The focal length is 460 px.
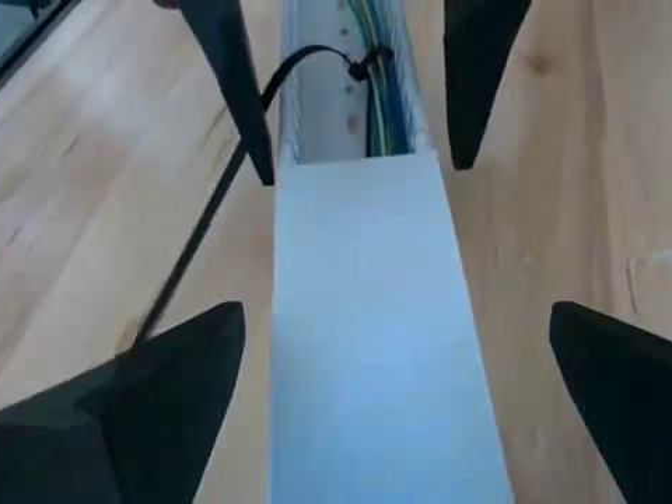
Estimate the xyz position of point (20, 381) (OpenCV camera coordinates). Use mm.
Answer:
(-112, 46, 166)

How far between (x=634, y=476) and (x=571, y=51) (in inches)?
8.88

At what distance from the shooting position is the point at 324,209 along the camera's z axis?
13.0cm

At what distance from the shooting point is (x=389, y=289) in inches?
4.57

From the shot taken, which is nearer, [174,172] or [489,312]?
[489,312]

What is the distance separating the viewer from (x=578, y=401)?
9.5cm

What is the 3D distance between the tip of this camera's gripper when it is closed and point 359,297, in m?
0.015

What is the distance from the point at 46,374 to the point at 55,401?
12.2 centimetres

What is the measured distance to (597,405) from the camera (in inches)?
3.48

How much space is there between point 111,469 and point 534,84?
235 millimetres

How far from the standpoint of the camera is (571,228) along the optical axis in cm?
17.7

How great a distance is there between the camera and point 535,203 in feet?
0.608

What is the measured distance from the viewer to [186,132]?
226 mm

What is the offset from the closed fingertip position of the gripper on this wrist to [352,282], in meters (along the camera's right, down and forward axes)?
(-0.012, -0.011, 0.010)

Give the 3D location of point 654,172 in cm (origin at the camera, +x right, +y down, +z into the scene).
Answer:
(13.7, -3.4, 18.8)

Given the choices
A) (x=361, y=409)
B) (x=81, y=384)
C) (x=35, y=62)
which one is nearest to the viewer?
(x=81, y=384)

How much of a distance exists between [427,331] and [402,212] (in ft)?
0.117

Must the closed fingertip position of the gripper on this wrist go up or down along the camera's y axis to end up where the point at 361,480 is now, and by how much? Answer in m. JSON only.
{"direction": "down", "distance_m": 0.028}

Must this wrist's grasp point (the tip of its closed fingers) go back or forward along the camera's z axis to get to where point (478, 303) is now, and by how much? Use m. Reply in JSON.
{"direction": "forward", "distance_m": 0.057}

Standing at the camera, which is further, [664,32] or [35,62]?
[35,62]

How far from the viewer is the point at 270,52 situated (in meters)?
0.256

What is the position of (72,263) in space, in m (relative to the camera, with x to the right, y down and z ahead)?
(-0.107, 0.005, 0.191)

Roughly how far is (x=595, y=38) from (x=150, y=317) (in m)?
0.260

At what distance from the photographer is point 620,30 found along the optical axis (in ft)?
0.785

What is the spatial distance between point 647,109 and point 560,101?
4.0cm

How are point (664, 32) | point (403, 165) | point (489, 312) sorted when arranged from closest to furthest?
point (403, 165)
point (489, 312)
point (664, 32)
